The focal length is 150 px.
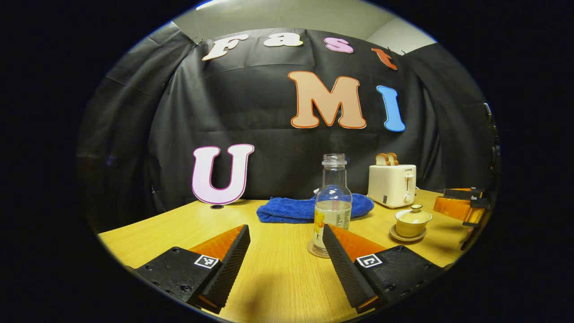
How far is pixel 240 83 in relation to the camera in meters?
0.528

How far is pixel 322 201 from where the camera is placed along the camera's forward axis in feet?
0.607

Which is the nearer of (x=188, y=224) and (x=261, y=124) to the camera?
(x=188, y=224)

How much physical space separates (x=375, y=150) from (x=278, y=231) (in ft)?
1.814

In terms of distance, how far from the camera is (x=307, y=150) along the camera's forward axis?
575 mm

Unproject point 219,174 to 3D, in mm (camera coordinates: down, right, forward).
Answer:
(51, -278, 551)

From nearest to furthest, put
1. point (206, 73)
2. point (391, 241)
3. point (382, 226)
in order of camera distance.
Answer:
1. point (391, 241)
2. point (382, 226)
3. point (206, 73)

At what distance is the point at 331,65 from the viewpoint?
0.545m

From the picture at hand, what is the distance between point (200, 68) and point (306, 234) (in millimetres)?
937

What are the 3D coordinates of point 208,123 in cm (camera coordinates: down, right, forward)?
(-20.0, -33.9, 53.3)

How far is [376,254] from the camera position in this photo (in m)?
0.062

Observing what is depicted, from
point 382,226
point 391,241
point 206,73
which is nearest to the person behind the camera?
point 391,241

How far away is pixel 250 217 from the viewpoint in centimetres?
37.9

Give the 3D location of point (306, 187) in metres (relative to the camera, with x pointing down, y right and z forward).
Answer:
(0.110, 0.080, 0.585)

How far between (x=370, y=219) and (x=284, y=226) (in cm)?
22.7

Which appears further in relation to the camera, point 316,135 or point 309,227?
point 316,135

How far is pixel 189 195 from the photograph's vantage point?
504 millimetres

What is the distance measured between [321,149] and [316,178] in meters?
0.142

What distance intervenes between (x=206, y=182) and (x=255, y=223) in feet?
1.003

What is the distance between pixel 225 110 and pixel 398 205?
767mm

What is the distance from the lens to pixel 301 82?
0.538 meters

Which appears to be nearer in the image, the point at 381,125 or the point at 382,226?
the point at 382,226

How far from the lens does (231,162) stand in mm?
557
